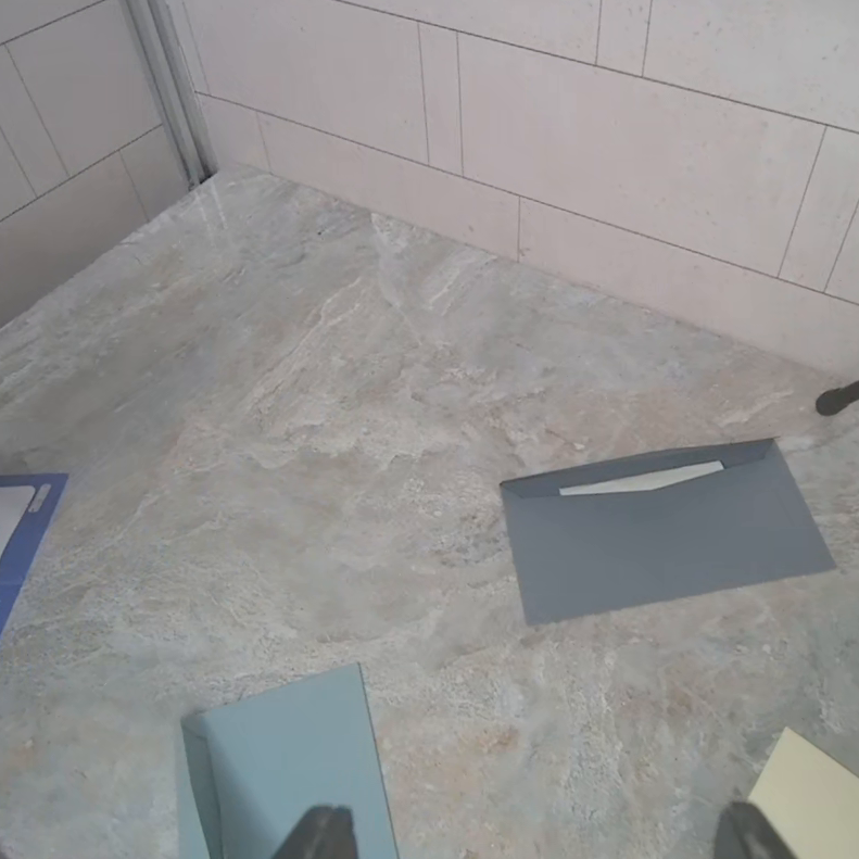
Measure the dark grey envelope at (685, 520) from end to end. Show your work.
Physical span ~ 22.1 cm
Edges: (512, 553), (803, 499)
Span in the image = sqrt((803 - 512)**2 + (553 - 499)**2) = 296 px
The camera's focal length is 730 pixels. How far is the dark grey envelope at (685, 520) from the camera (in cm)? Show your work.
Depth = focal length * physical span / span in the image = 730 * 22.1 / 296 = 54.5 cm
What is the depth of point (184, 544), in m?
0.519
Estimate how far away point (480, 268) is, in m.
0.710
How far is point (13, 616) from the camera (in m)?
0.482
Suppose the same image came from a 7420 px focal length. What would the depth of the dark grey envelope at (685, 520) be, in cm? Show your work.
Depth = focal length * physical span / span in the image = 7420 * 22.1 / 296 = 554.0 cm
